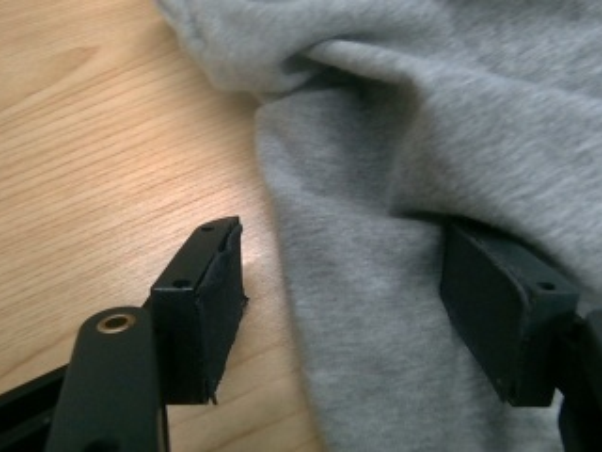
How far from the camera would you say the grey cloth at (490, 123) is (inches)? No need to be exact.

3

The spot at pixel (550, 364) and the spot at pixel (126, 104): which one is nearer to the camera?

spot at pixel (550, 364)

How far would I have to move to get from the grey cloth at (490, 123) to the spot at pixel (307, 419) in a straight line (inches)? No need to be exact.

3

Camera-to-spot at pixel (341, 356) range (inches)? No need to be exact.

3

Would you say the spot at pixel (117, 181) or the spot at pixel (501, 324) is farther from the camera?

spot at pixel (117, 181)

Does the spot at pixel (307, 419) lie beyond 1.7in of the camera?

yep

How much is the distance from the spot at pixel (117, 181) to the spot at pixel (591, 34) (inches)? No need to be exact.

5

